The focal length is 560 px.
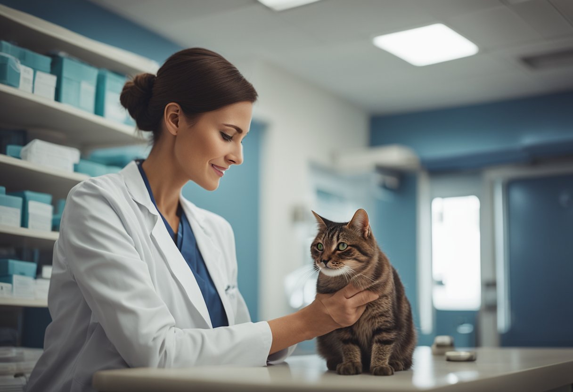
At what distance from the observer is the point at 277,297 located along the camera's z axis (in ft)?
13.4

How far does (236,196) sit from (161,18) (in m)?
1.26

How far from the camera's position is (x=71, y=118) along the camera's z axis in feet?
7.82

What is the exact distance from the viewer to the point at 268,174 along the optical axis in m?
4.09

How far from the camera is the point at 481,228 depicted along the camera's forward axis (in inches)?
189

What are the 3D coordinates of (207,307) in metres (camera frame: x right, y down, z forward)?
(-0.20, 0.28, 1.42)

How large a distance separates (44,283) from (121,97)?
999 millimetres

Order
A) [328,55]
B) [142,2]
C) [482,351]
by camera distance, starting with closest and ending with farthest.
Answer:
[482,351] < [142,2] < [328,55]

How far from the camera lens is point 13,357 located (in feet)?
6.79

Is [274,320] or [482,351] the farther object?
[482,351]

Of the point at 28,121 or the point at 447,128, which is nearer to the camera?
the point at 28,121

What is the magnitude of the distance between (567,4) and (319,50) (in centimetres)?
152

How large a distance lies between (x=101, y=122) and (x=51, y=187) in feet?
1.15

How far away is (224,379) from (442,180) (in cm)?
457

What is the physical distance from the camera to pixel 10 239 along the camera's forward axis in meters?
2.13

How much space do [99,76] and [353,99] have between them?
2873 mm

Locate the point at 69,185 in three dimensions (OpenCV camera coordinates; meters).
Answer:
(-0.93, -0.04, 2.38)

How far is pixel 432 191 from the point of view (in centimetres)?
512

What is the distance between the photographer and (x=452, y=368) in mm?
1142

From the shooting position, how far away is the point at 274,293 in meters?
4.08

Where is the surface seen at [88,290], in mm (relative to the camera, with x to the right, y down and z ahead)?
(-390, 187, 1097)

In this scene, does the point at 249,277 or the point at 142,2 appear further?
the point at 249,277

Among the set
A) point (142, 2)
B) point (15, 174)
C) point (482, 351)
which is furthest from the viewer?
point (142, 2)
